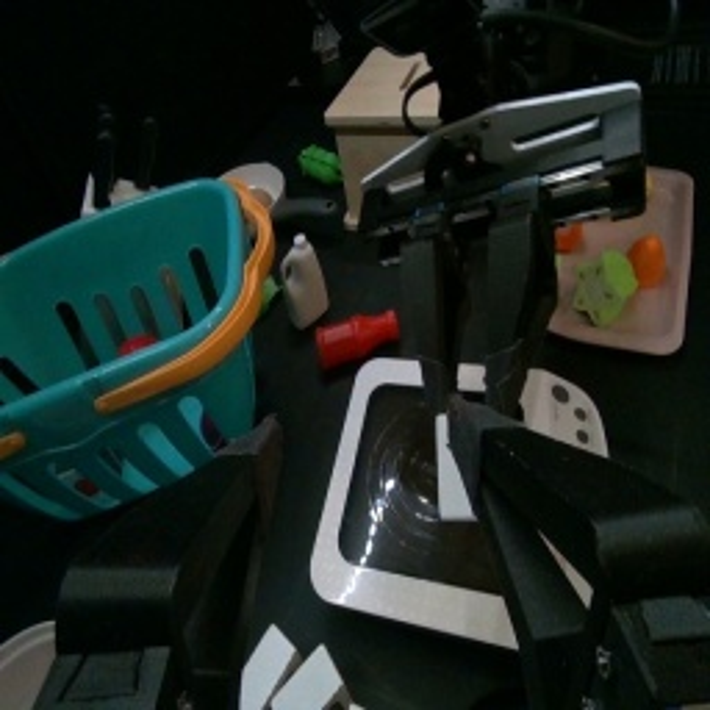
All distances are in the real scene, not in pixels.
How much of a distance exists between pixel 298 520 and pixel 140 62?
1.699ft

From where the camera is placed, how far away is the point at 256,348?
1.488 ft

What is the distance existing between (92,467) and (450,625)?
10.30 inches

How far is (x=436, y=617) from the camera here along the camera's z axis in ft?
0.80

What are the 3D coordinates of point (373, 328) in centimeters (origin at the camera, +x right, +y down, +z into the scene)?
(2.3, -2.1, 40.2)

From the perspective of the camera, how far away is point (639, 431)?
316 mm

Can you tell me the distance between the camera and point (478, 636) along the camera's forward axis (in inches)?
9.25

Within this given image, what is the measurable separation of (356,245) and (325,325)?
0.11 meters

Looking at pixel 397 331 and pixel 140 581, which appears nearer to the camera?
pixel 140 581

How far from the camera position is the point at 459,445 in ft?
0.44

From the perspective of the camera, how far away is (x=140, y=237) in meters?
0.40

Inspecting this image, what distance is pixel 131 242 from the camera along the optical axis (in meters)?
0.40

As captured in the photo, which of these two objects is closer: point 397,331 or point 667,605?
point 667,605

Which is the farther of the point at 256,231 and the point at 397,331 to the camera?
the point at 397,331

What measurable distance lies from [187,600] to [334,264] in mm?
447

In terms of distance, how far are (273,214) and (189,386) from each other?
0.30 metres

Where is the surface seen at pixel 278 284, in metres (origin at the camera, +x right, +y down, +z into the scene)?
(-0.081, -0.065, 0.505)

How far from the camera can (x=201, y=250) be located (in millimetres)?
407

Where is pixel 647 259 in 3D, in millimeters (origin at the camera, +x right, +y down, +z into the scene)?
(263, -65, 375)

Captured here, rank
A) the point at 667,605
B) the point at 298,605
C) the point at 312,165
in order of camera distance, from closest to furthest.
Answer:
the point at 667,605 → the point at 298,605 → the point at 312,165

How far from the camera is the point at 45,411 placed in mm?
263

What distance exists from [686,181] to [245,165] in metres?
0.59

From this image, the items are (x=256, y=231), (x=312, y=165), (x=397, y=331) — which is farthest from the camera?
(x=312, y=165)
